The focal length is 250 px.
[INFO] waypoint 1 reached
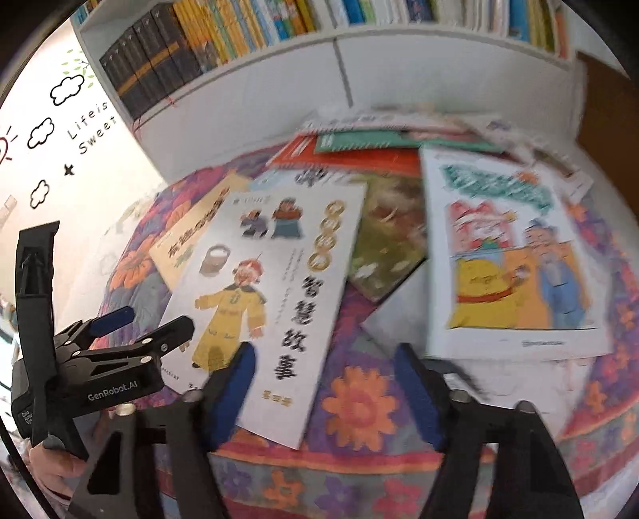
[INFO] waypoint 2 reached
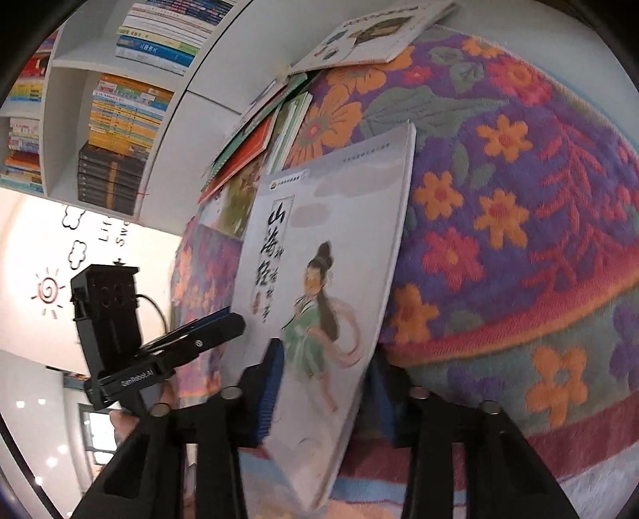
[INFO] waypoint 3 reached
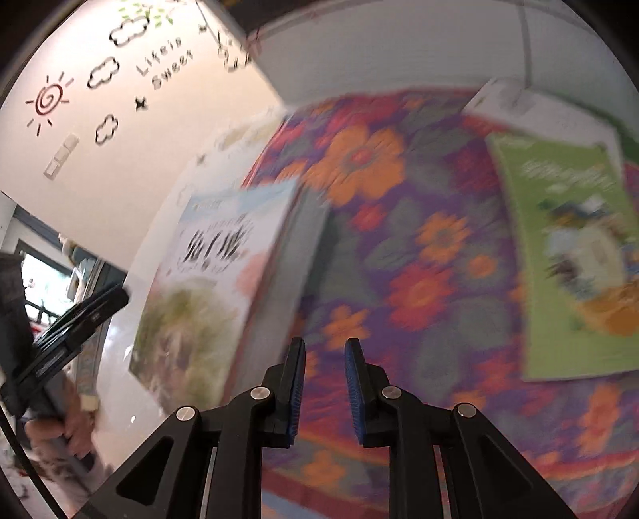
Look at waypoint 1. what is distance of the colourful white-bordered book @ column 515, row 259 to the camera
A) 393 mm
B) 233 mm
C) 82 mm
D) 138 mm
D)

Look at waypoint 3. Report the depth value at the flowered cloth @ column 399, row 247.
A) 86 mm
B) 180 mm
B)

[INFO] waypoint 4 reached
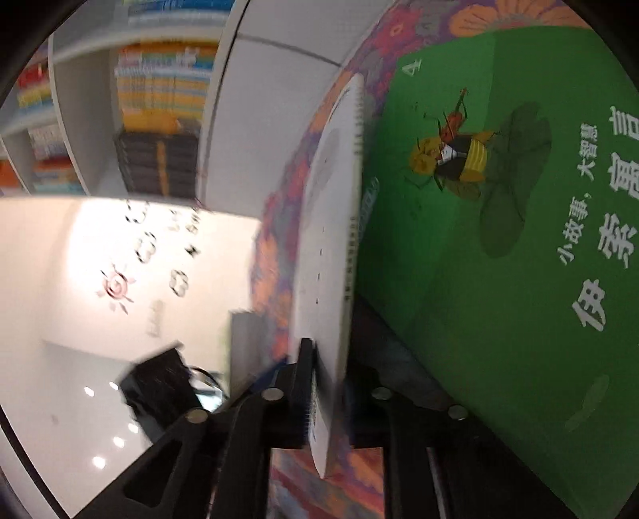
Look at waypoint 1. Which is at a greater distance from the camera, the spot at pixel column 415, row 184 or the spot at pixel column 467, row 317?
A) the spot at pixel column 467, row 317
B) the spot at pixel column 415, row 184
B)

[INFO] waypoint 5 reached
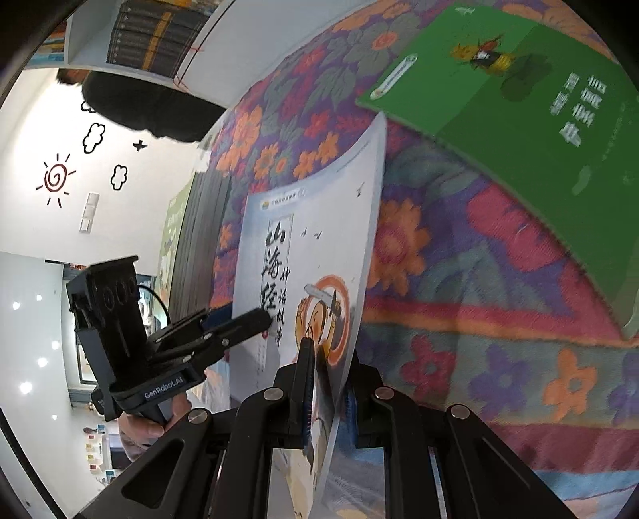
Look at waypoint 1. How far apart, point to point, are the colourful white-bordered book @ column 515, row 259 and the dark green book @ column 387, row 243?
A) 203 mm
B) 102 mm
B)

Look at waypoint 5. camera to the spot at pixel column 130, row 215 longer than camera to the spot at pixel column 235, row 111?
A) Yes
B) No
A)

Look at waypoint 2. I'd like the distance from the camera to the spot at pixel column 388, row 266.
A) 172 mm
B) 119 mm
B)

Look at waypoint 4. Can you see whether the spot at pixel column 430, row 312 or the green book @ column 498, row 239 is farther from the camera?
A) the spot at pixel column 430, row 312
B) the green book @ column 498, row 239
A)

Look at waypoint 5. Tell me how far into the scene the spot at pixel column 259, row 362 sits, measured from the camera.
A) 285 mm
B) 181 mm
B)

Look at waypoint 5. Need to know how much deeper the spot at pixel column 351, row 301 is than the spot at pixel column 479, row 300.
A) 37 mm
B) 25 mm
B)

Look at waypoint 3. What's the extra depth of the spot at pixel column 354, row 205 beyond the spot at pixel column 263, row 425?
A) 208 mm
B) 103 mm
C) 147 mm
C)

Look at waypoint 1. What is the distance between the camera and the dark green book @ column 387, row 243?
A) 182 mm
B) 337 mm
A)

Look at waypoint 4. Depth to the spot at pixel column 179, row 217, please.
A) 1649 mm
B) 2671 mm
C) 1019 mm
A)

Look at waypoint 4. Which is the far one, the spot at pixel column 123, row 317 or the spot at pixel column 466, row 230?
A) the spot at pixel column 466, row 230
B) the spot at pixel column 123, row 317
B)

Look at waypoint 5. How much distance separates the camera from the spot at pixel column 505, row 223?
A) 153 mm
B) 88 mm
B)

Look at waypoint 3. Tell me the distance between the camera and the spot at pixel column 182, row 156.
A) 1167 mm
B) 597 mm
A)

